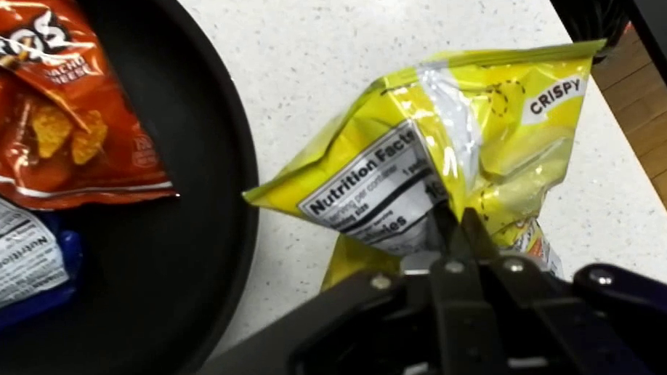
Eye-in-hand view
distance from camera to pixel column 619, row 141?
approx. 33.2 centimeters
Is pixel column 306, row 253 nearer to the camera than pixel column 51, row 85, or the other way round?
pixel column 51, row 85
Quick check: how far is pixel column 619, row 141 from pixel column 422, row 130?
approx. 23.9 centimeters
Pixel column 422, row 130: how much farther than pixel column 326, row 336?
approx. 5.1 centimeters
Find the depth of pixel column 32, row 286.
approx. 29.1 centimeters
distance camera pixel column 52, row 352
approx. 33.0 centimeters
